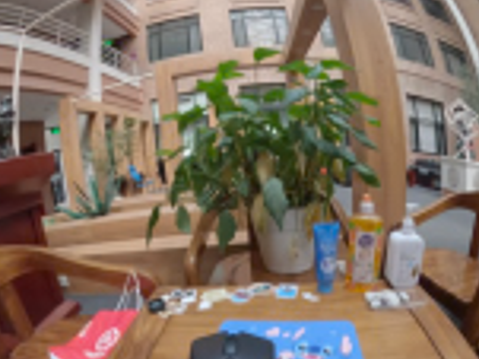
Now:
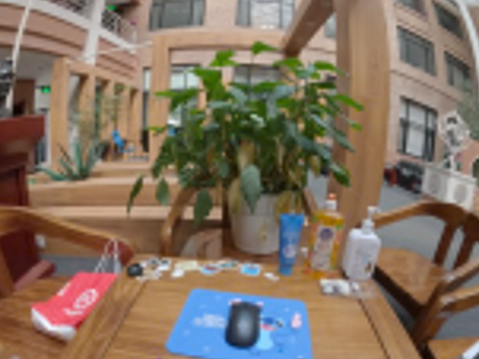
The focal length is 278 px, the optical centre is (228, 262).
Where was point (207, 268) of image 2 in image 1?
[238, 295]
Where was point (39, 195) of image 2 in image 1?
[58, 235]
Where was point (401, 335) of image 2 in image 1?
[459, 342]
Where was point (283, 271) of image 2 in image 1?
[323, 289]
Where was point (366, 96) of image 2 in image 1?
[376, 93]
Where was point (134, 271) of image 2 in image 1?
[156, 306]
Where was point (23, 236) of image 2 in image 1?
[42, 277]
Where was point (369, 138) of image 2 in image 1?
[387, 137]
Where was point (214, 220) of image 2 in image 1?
[240, 244]
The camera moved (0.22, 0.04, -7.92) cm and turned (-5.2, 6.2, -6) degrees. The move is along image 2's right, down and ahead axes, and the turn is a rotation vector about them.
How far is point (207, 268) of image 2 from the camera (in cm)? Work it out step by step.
Same point in image 1: (238, 295)
Lens distortion: small
Corrected for the turn = (238, 295) rotated by (5.2, -6.2, 6) degrees = (206, 269)
Disparity in x = 206 − 207 = -1 px, too small to triangulate
Depth by eye ≈ 71.9 cm
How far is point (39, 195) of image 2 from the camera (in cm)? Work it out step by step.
Same point in image 1: (58, 235)
Lens distortion: too large to triangulate
Depth by eye ≈ 212.6 cm
